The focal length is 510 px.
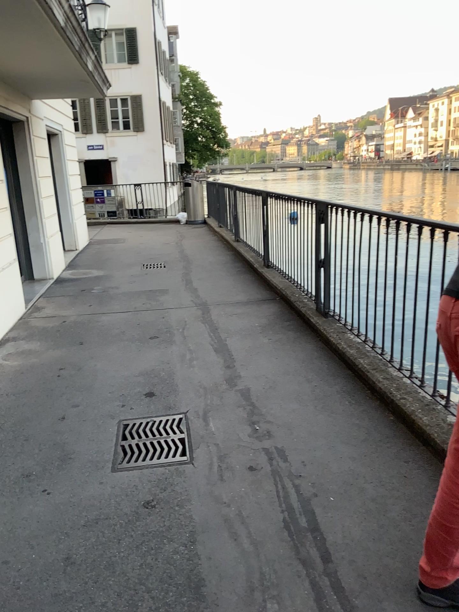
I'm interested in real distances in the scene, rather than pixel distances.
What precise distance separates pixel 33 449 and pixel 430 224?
8.13ft

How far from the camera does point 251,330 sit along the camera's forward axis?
4.62 m

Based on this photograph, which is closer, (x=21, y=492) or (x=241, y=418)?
(x=21, y=492)

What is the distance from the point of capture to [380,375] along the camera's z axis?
3203mm

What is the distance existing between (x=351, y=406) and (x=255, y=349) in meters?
1.18

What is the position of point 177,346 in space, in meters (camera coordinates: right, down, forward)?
(-0.45, 0.36, 4.26)

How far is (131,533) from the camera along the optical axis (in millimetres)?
2129

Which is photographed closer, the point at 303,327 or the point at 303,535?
the point at 303,535

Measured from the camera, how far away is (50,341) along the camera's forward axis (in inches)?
177

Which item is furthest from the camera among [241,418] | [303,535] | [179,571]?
[241,418]

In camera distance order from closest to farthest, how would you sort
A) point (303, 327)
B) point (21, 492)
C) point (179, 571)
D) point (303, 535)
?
point (179, 571) → point (303, 535) → point (21, 492) → point (303, 327)

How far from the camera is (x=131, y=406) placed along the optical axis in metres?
3.27

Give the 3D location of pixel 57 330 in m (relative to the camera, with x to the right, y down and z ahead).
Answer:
(-1.64, 0.24, 4.82)

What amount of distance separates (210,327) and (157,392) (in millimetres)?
1339

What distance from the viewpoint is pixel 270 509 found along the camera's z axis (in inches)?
88.0

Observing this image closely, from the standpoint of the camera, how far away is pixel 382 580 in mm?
1820

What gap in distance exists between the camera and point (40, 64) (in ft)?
15.1

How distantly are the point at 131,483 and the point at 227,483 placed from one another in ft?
1.53

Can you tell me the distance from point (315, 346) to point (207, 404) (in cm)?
132

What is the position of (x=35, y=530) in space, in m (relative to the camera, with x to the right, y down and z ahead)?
(-0.83, 0.96, 2.17)

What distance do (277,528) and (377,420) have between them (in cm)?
110

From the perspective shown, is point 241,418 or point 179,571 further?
point 241,418

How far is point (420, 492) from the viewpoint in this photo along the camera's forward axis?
2.29 m
